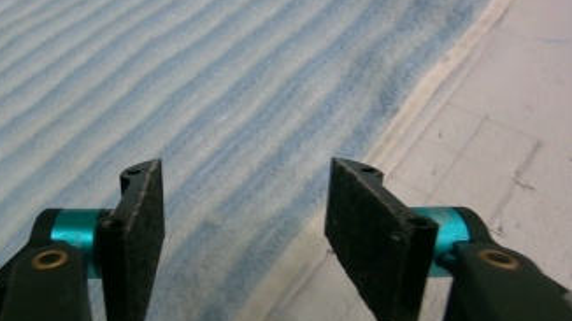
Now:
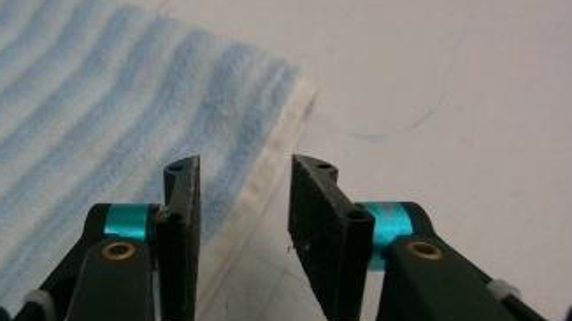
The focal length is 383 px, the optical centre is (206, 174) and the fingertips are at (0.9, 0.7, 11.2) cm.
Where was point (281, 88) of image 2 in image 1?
[473, 7]
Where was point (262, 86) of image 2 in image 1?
[458, 4]
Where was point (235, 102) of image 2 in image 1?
[424, 26]
